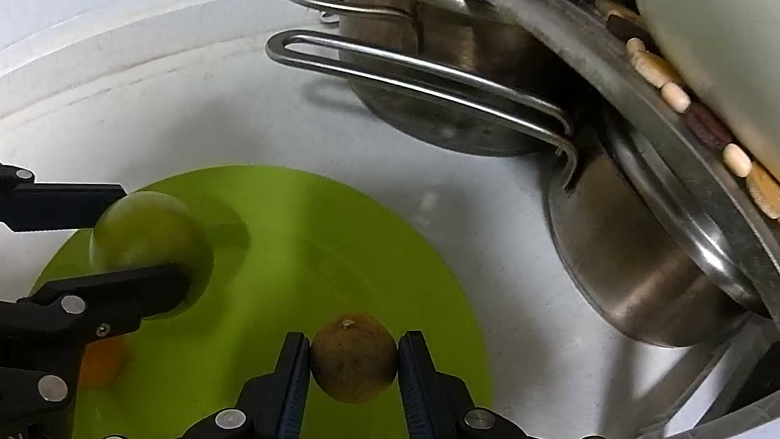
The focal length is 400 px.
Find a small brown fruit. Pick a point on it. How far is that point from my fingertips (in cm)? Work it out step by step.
Where the fingertips would meet: pixel (357, 345), depth ≈ 12.9 cm
Small brown fruit: pixel (353, 349), depth ≈ 11.1 cm
Ahead = object depth - fingertip depth = 11.1 - 12.9 = -1.8 cm
Right of the fingertips ≈ -0.1 cm
Down from the fingertips ≈ -0.4 cm
Total distance = √(ahead² + right² + down²) = √((-1.8)² + (-0.1)² + (-0.4)²) = 1.8 cm
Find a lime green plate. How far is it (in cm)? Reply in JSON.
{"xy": [306, 249], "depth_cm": 19.2}
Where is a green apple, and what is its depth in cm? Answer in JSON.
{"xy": [150, 229], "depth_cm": 12.8}
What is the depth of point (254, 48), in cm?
31.6
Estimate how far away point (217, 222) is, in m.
0.20
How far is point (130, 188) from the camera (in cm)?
22.2
